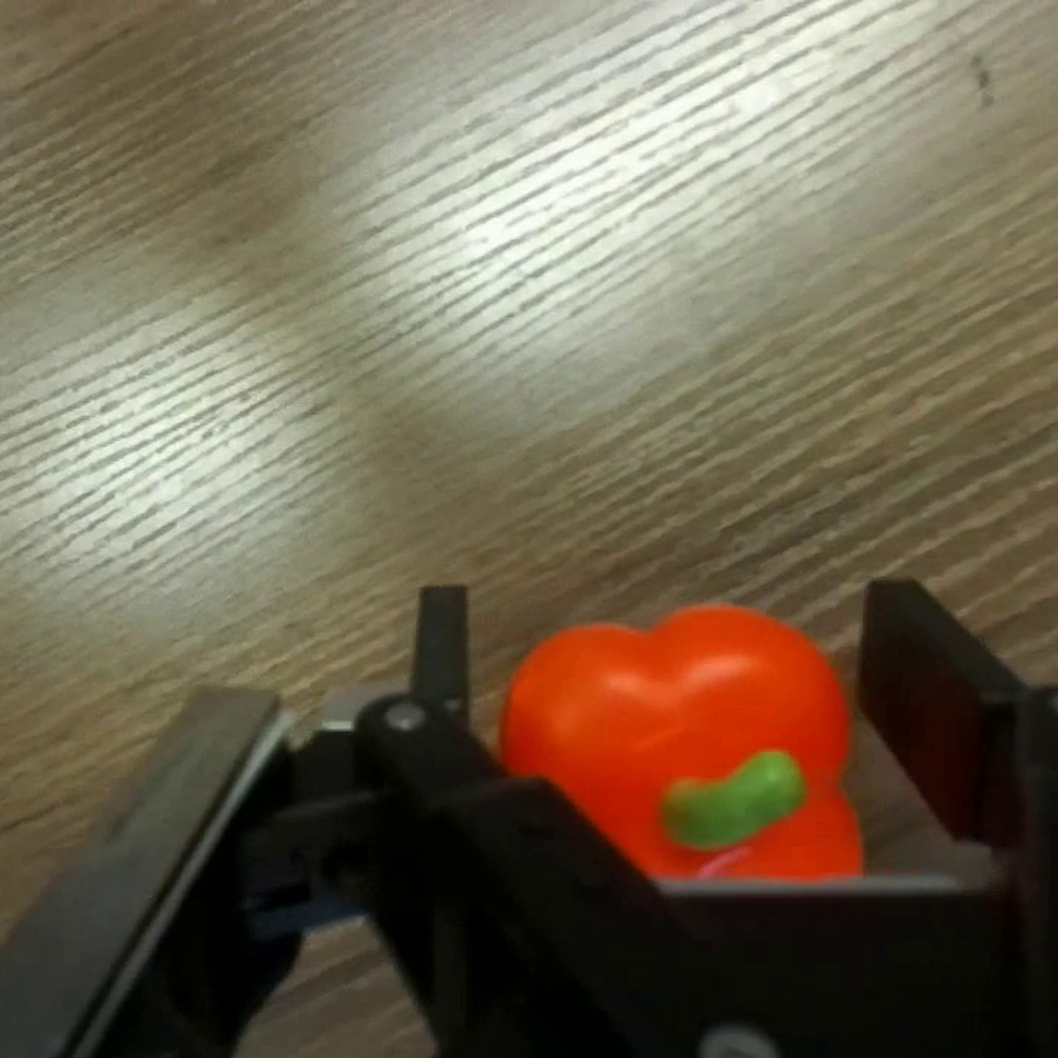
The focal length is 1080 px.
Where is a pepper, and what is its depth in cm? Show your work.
Position in the image: (679, 722)
Endpoints: (500, 742), (850, 742)
Span in the image = 850 - 500 = 350 px
True span ≈ 4.9 cm
Depth = focal length * true span / span in the image = 1080 * 4.9 / 350 = 15.1 cm
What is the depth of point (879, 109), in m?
0.203
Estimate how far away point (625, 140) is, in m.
0.208
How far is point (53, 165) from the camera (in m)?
0.223
